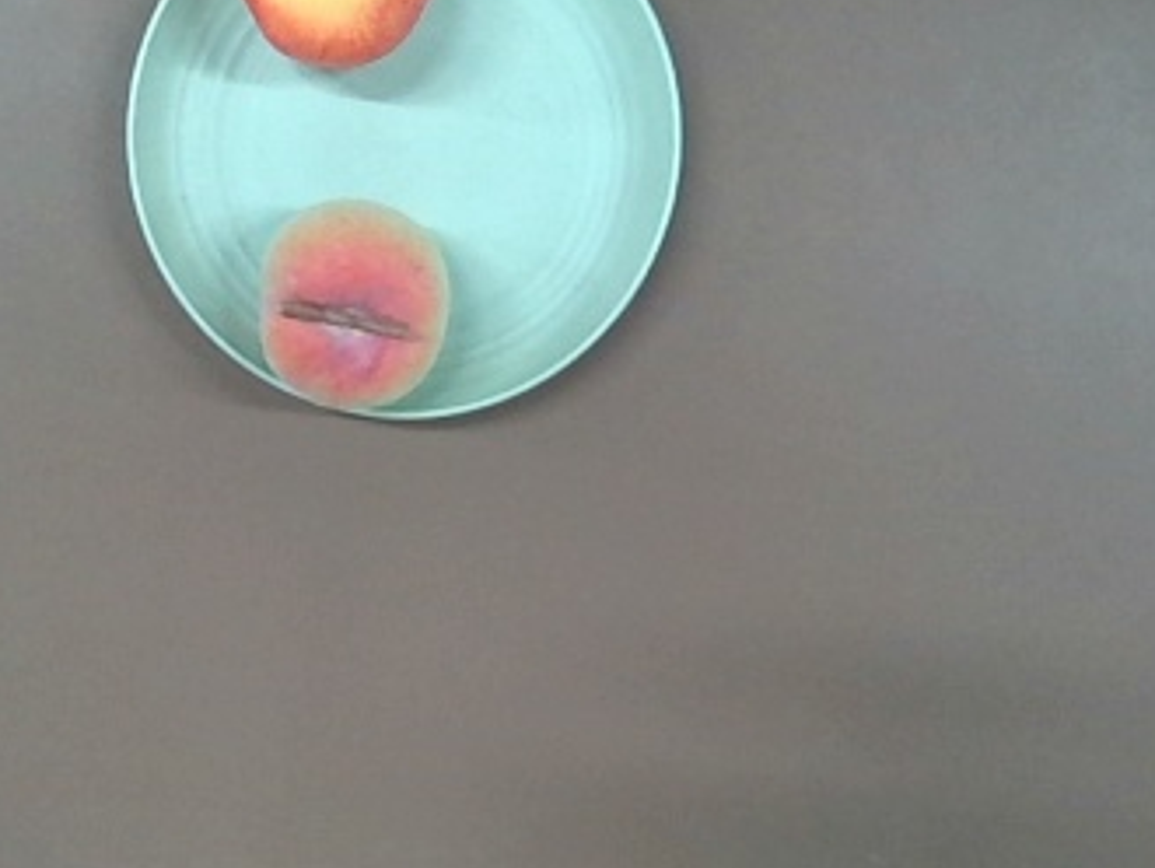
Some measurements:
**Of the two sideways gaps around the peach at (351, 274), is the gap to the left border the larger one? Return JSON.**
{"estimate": "no"}

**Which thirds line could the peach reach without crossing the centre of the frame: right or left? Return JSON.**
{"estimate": "left"}

